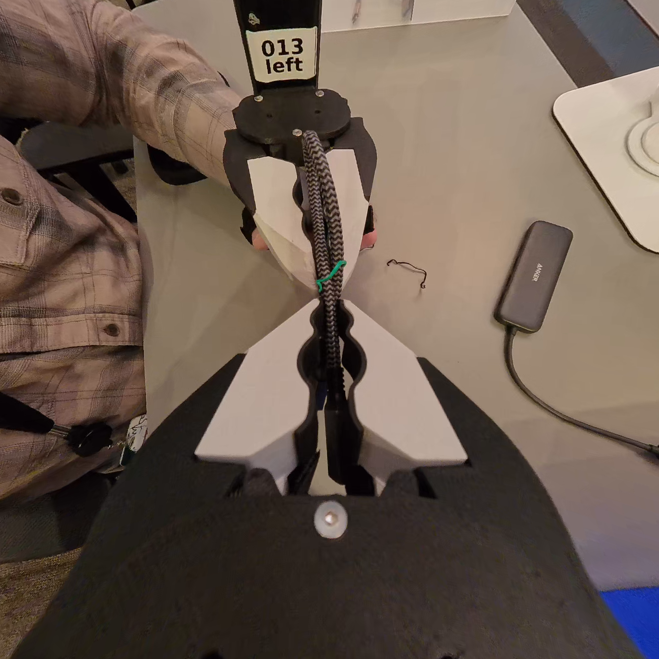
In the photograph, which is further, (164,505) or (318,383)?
(318,383)

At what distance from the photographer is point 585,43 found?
35.5cm

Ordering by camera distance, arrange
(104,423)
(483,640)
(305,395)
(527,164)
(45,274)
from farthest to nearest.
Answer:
(527,164), (104,423), (45,274), (305,395), (483,640)

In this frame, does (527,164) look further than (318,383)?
Yes

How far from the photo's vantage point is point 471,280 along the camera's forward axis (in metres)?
0.29

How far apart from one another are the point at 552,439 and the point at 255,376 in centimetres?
28.2

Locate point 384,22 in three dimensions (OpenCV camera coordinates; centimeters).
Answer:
(7.9, -44.3, 39.8)

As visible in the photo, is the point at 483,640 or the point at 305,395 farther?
the point at 305,395

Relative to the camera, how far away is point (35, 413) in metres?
0.22

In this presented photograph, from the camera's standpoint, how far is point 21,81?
0.826 feet

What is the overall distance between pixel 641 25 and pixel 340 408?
24.45 inches

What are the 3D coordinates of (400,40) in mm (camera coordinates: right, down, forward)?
(100, -411, 394)

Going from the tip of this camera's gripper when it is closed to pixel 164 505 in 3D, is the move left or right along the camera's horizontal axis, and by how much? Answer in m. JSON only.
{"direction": "left", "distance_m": 0.033}

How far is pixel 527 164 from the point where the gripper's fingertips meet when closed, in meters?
0.33

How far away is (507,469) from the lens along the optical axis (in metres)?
0.06

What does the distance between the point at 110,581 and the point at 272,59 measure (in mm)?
234

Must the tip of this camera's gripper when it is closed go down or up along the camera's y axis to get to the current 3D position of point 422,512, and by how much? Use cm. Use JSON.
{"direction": "down", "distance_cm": 4.8}

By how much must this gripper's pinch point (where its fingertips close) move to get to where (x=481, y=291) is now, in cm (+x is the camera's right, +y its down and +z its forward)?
(15.6, -2.4, 13.3)

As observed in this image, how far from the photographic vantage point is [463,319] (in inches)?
11.03

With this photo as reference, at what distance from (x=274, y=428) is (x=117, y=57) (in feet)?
1.37

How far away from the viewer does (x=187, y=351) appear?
0.994 feet

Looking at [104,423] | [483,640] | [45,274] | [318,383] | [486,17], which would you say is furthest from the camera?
[486,17]

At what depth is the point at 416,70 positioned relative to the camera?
37.5 cm

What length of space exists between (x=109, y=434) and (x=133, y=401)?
0.120ft

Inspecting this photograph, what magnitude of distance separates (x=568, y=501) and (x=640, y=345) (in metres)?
0.16

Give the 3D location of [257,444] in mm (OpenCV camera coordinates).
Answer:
(-17, 28, 66)

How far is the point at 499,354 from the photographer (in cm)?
26.7
